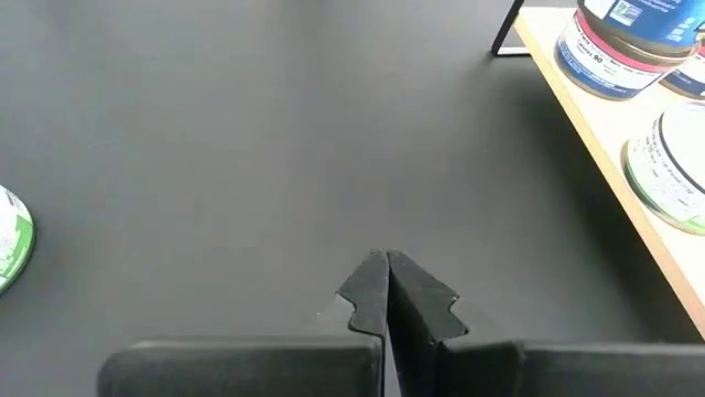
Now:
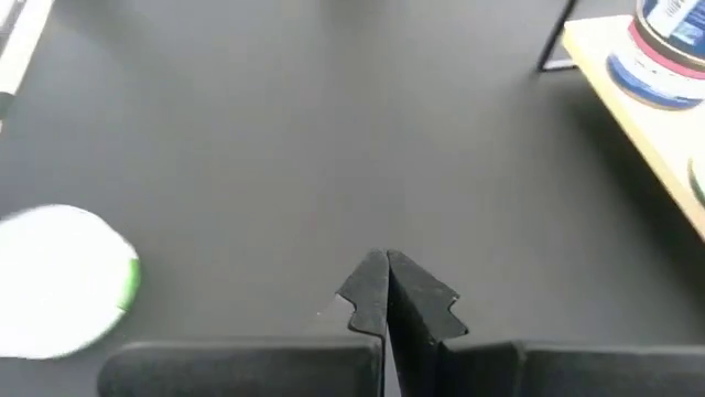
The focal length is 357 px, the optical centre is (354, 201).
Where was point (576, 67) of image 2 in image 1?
[528, 55]
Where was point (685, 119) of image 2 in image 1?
[623, 110]
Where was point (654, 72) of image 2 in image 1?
[597, 59]
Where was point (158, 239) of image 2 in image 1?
[63, 202]
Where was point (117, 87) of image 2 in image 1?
[24, 28]
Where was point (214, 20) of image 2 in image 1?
out of view
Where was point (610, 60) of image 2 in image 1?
[558, 46]
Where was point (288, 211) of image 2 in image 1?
[221, 178]
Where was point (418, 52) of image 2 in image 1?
[373, 26]
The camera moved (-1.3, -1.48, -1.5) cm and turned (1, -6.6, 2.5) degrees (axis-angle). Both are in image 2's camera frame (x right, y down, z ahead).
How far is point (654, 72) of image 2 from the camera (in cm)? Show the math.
Same point in image 1: (597, 59)
Lens distortion: small
Without the rotation = (597, 59) rotated by (-1, 6.6, -2.5) degrees = (653, 41)
Shift in y = 41 - 72 = -31 px
Pixels from centre = 41 - 201 = -160 px
Depth = (focal length × move down - pixels from centre × move ahead) / shift = (357 × (-1.48) - (-160) × (-1.5)) / (-31) = (-528.36 - 240) / (-31) = -768.36 / (-31) = 24.8 cm
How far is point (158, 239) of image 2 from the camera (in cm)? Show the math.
Same point in image 1: (63, 202)
Lens distortion: small
Without the rotation = (63, 202) rotated by (-1, 6.6, -2.5) degrees = (126, 219)
Shift in x = 126 - 158 = -32 px
Pixels from centre = 126 - 354 = -228 px
Depth = (focal length × move right - pixels from centre × move ahead) / shift = (357 × (-1.3) - (-228) × (-1.5)) / (-32) = (-464.1 - 342) / (-32) = -806.1 / (-32) = 25.2 cm
